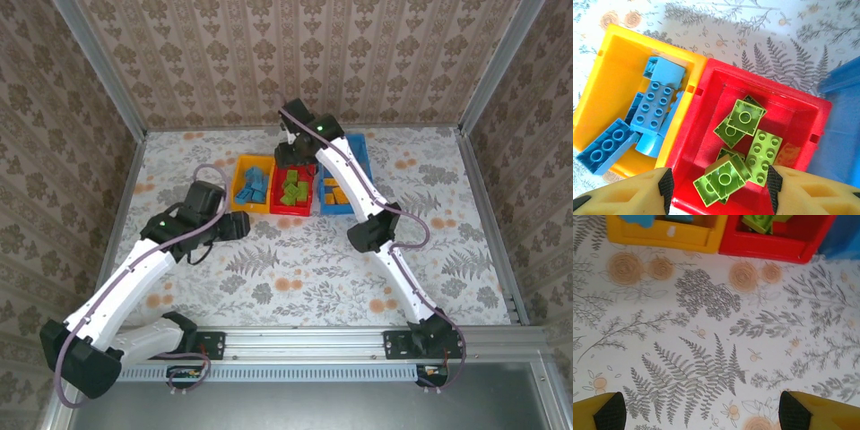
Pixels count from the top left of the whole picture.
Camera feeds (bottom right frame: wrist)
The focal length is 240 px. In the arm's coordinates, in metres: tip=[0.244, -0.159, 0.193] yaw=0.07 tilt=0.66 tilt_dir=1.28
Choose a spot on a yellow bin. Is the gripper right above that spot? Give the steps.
Yellow bin: pixel (666, 231)
Where the gripper would land: (659, 372)
Error right in the picture ≈ 0.000 m
Error up in the picture ≈ 0.147 m
Picture right, in the arm's axes = (cos(yaw), sin(yaw)) = (cos(0.07), sin(0.07)) = (0.998, 0.070)
Picture up, in the arm's axes = (-sin(yaw), cos(yaw)) = (-0.070, 0.998)
Move = error right × picture right + error up × picture up = 0.000 × (0.998, 0.070) + 0.147 × (-0.070, 0.998) = (-0.010, 0.147) m
New position = tip + move = (0.244, -0.159) + (-0.010, 0.147) = (0.234, -0.012) m
Length of the move = √((-0.010)² + 0.147²) = 0.147 m
Lined up (within 0.02 m)? 0.147 ≥ 0.02, so no
